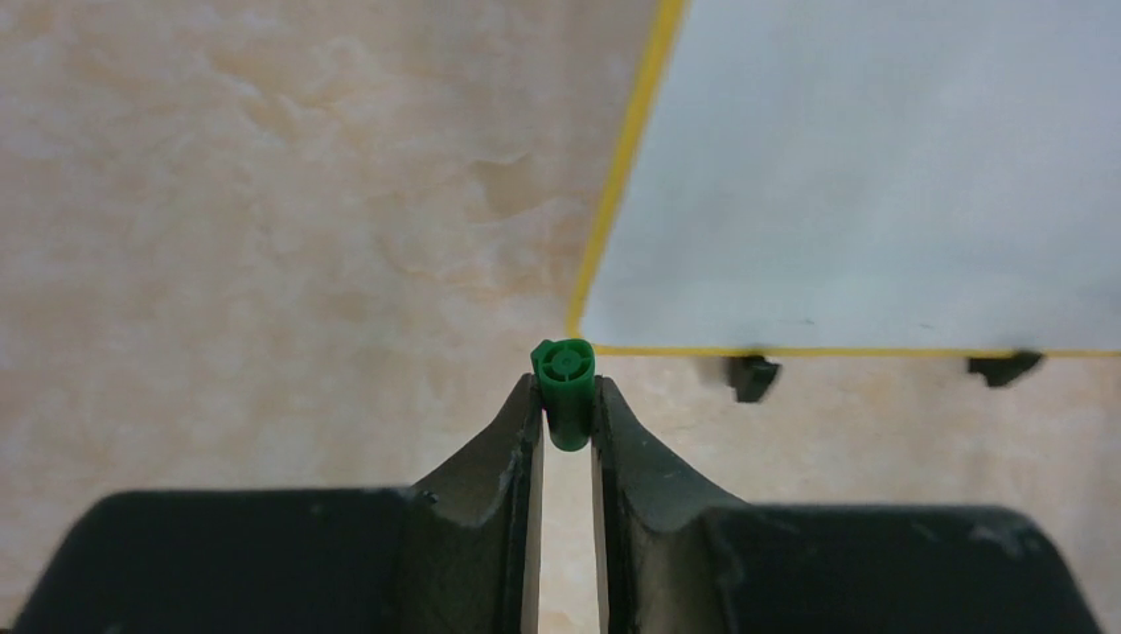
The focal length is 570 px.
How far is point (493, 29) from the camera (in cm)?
27.9
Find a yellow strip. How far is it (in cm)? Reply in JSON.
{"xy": [660, 32], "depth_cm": 13.6}
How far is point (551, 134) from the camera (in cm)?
28.6
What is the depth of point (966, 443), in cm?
33.6
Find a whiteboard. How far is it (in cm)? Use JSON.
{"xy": [862, 197], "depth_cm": 18.9}
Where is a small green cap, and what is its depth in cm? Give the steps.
Position in the image: (562, 359)
Endpoints: (542, 395), (594, 395)
Size in pixels = 594 - 542 = 52 px
True size ≈ 1.1 cm
Depth = focal length * true size / size in pixels = 570 * 1.1 / 52 = 12.1 cm
